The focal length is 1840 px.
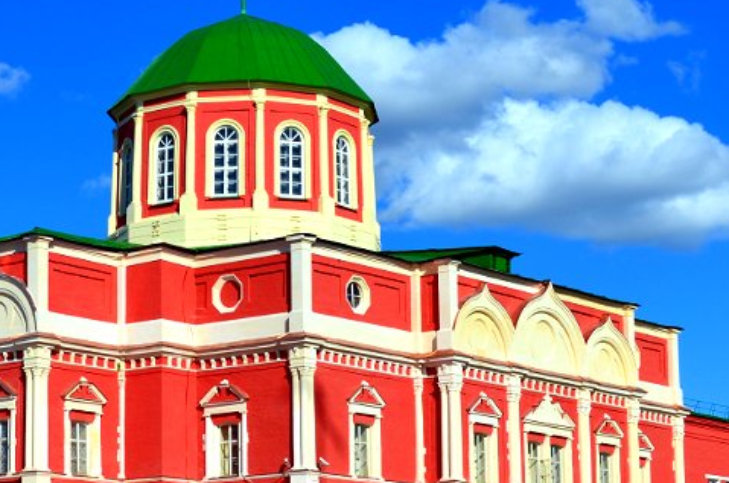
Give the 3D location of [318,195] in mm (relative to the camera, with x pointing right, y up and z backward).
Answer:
(-1219, 1218, -49121)

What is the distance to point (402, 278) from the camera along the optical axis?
46.6 m

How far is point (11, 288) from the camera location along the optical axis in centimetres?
4356

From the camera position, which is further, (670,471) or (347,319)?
(670,471)

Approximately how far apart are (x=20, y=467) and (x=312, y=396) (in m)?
7.09

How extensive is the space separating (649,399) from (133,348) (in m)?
17.8

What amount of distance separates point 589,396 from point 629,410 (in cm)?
259

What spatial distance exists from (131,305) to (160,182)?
5416mm

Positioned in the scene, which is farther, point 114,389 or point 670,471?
point 670,471

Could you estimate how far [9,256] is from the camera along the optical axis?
44042 millimetres

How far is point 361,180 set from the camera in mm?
51031

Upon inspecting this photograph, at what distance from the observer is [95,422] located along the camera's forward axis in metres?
44.1

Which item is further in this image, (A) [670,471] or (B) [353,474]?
(A) [670,471]

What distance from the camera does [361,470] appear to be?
44.4 meters

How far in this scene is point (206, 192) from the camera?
48.7m

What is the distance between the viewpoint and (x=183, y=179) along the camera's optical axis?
49002 millimetres

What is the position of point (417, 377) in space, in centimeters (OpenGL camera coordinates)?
(133, -338, -4598)

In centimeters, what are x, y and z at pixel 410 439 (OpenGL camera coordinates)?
(113, -492, -4573)

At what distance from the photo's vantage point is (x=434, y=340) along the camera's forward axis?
46.3 m

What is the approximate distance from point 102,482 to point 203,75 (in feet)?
39.3

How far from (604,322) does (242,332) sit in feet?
42.4
